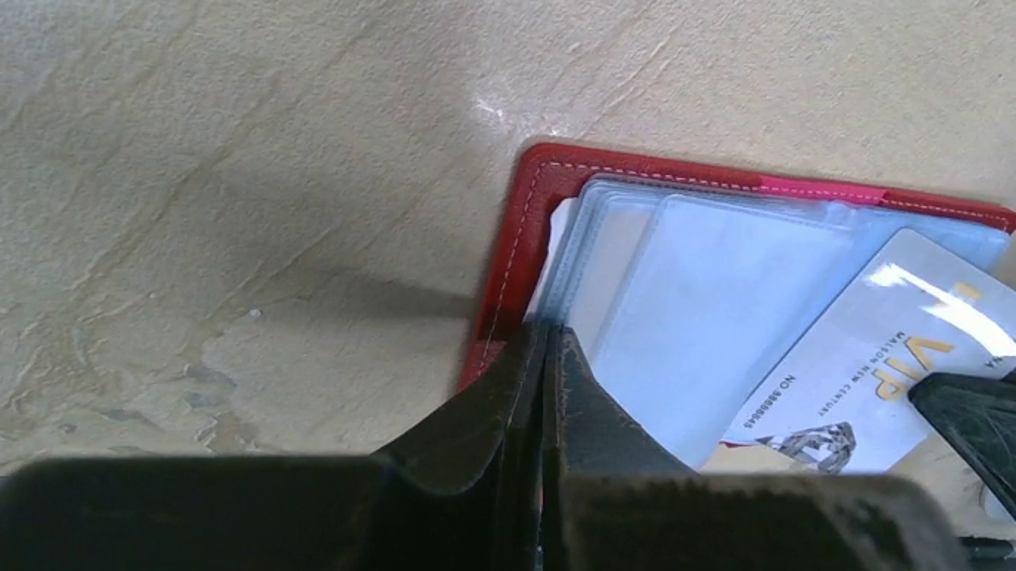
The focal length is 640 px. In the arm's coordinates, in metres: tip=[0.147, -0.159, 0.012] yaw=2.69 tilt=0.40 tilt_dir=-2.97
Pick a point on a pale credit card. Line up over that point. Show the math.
Pale credit card: pixel (926, 316)
Spot straight below the gripper: (535, 312)
Gap right in the image: about 0.110 m
Gap up in the image: about -0.017 m
Image right, in the arm's axes = (cos(yaw), sin(yaw)) = (cos(2.69), sin(2.69)) = (-0.900, 0.436)
Image up, in the arm's axes = (-sin(yaw), cos(yaw)) = (-0.436, -0.900)
Move = gap right * image right + gap up * image up = 0.110 * (-0.900, 0.436) + (-0.017) * (-0.436, -0.900) = (-0.092, 0.063) m
Goal = tip + move = (0.147, -0.159) + (-0.092, 0.063) = (0.055, -0.096) m
Distance to move = sqrt((-0.092)^2 + 0.063^2) = 0.112 m
Lined up already (within 0.02 m)? 0.112 >= 0.02, so no
